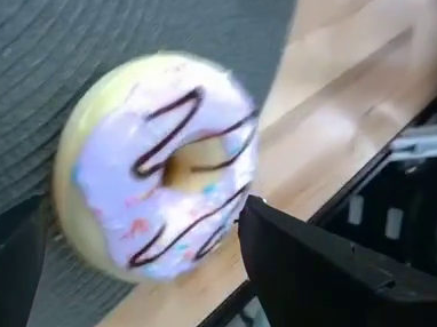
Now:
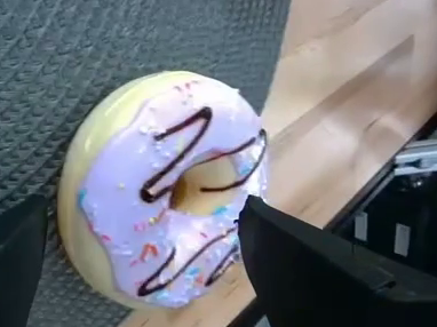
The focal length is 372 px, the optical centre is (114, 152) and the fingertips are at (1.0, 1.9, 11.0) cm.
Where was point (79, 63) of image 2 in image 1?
[105, 46]
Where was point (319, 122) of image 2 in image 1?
[321, 107]
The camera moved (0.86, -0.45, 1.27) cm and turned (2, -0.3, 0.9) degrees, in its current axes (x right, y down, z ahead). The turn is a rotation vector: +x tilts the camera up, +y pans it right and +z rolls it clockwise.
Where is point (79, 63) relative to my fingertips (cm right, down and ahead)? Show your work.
In image 1: (105, 46)
Lens distortion: small
Without the rotation = (105, 46) rotated by (-2, 0.3, -0.9) degrees = (105, 60)
Parallax in x = 105 - 79 = 26 px
Pixels from centre = 105 - 114 = -9 px
Depth = (focal length * move right - pixels from centre * move ahead) / parallax = (372 * 0.86 - (-9) * 1.27) / 26 = (319.92 - (-11.43)) / 26 = 331.35 / 26 = 12.7 cm
Right of the camera = (x - centre x) * depth / focal length = (79 - 114) * 12.7 / 372 = -1.2 cm
Down from the camera = (y - centre y) * depth / focal length = (63 - 152) * 12.7 / 372 = -3.0 cm
From the fingertips = (right, down, depth) - fingertips = (-1.2, -3.0, 12.7) - (1.0, 1.9, 11.0) = (-2.2, -4.9, 1.7) cm
Between the fingers? no
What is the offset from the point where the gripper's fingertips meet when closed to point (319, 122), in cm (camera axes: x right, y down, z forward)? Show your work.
In image 1: (321, 107)
Lens distortion: small
Without the rotation = (321, 107) rotated by (-2, 0.3, -0.9) degrees = (322, 117)
Parallax in y = 117 - 122 = -5 px, too small to triangulate
Depth by eye ~ 22.4 cm
Right of the camera ~ 12.5 cm
Down from the camera ~ -1.8 cm
From the fingertips = (right, down, depth) - fingertips = (12.5, -1.8, 22.4) - (1.0, 1.9, 11.0) = (11.5, -3.7, 11.4) cm
Between the fingers? no
